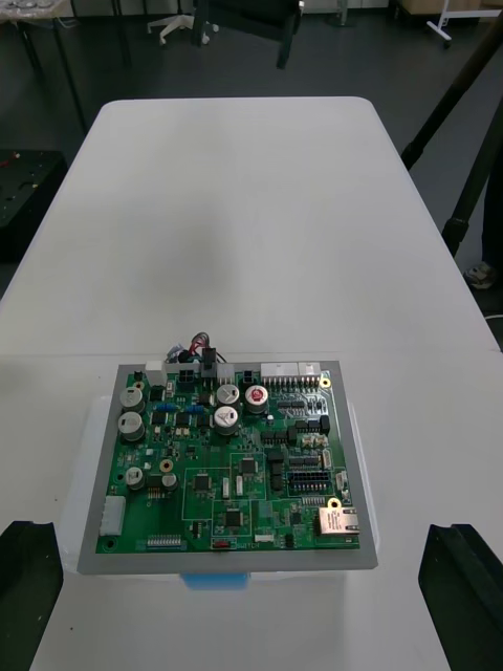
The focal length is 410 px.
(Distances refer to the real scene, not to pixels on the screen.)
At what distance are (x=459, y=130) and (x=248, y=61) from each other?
1875 mm

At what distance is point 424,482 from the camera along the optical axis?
17.03 inches

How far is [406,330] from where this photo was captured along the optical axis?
57.4 cm

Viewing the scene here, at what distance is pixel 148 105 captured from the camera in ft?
3.571

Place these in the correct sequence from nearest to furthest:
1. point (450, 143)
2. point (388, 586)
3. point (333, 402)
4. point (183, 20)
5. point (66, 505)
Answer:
point (333, 402), point (388, 586), point (66, 505), point (450, 143), point (183, 20)

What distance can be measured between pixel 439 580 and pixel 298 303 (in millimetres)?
530

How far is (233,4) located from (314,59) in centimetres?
365.3

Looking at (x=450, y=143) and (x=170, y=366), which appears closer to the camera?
(x=170, y=366)

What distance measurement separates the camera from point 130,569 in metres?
0.259

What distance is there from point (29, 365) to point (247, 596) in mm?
386

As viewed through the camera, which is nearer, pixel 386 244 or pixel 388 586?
pixel 388 586

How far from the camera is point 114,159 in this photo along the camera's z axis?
35.44 inches

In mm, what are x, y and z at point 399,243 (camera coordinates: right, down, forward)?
(264, -159, 703)

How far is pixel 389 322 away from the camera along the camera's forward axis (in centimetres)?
58.5

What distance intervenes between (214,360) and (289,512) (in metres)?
0.132

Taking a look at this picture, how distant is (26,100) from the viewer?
117.03 inches

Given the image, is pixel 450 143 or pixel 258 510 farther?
pixel 450 143

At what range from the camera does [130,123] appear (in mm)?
1018

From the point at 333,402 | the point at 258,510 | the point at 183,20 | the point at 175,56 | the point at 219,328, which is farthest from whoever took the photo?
the point at 183,20

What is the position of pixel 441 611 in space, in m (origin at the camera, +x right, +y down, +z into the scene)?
(0.043, 0.061, 0.090)

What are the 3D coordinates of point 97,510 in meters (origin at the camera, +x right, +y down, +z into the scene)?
(-0.101, 0.119, 0.280)

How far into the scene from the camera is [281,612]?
363mm

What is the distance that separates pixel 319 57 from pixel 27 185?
9.444ft
